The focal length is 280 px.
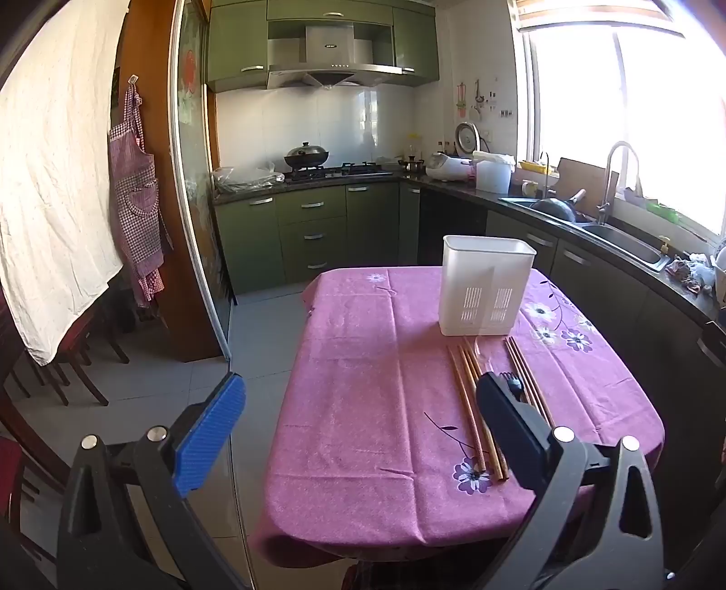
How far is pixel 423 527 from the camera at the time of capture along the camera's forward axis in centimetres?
19.9

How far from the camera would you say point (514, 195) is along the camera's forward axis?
1.27m

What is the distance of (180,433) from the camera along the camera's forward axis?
6.8cm

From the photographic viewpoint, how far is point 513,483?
223mm

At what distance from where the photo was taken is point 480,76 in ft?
4.52

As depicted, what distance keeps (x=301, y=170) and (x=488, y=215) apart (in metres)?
1.37

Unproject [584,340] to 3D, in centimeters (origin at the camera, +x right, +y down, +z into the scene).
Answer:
(43.6, 8.2, 40.9)

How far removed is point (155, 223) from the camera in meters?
0.95

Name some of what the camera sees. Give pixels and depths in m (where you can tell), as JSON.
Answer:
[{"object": "fork", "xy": [513, 381], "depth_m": 0.345}, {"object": "white cloth", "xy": [50, 181]}, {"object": "chopsticks", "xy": [471, 409]}, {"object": "apron", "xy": [136, 190], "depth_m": 0.814}]

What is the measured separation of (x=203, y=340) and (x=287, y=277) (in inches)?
31.48

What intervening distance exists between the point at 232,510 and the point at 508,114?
2504mm

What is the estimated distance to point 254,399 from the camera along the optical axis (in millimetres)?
1198

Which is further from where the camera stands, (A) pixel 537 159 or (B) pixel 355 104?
(B) pixel 355 104

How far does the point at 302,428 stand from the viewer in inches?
12.27

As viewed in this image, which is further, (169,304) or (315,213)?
(315,213)

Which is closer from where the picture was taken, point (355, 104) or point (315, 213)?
point (315, 213)

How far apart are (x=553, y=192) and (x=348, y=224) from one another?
4.404ft

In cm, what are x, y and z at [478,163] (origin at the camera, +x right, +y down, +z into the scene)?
(64.0, -72.3, 127.9)
